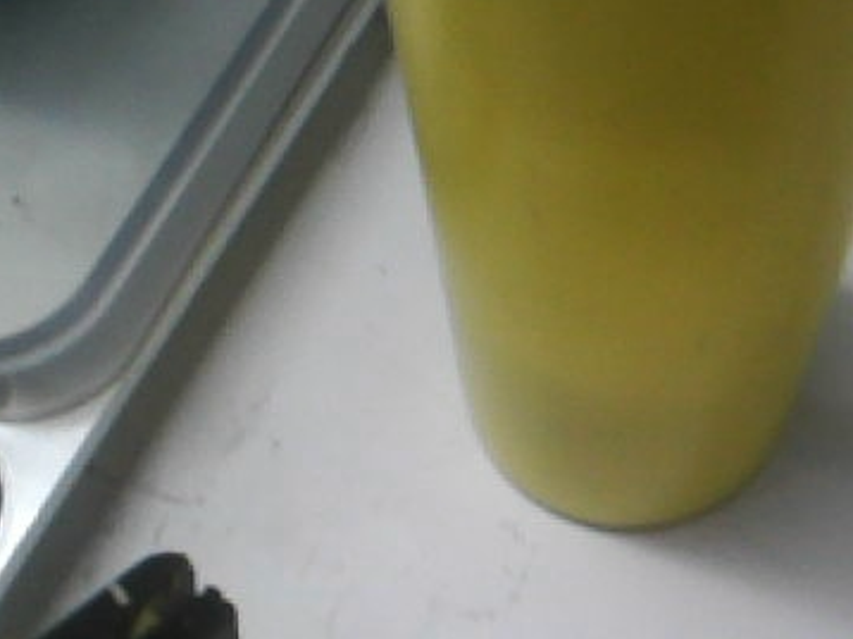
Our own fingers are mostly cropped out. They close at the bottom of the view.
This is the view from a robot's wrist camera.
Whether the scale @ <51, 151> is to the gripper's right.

no

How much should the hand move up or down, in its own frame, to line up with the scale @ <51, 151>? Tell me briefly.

About 2.4 centimeters up.

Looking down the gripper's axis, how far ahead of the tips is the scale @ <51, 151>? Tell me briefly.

Something like 10.5 centimeters.

